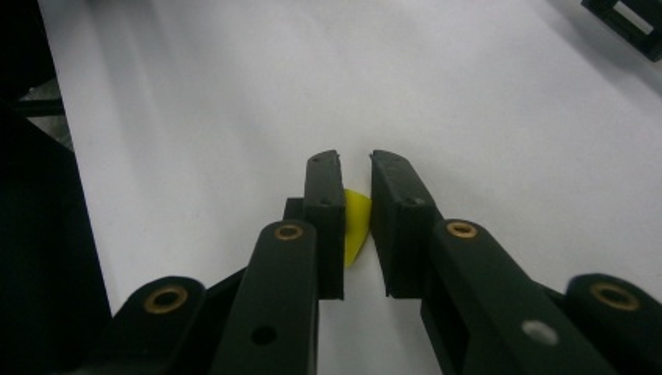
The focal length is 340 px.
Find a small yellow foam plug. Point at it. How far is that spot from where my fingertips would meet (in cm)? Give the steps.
Where the fingertips would meet: at (357, 207), depth ≈ 11.2 cm
Small yellow foam plug: at (356, 202), depth ≈ 9.9 cm
Forward = object depth - fingertip depth = 9.9 - 11.2 = -1.3 cm
Right of the fingertips ≈ -0.1 cm
Down from the fingertips ≈ -0.2 cm
Distance = √(forward² + right² + down²) = √((-1.3)² + (-0.1)² + (-0.2)²) = 1.3 cm
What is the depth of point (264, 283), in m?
0.056
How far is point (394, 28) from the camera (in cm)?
12.7
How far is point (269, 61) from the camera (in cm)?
14.2
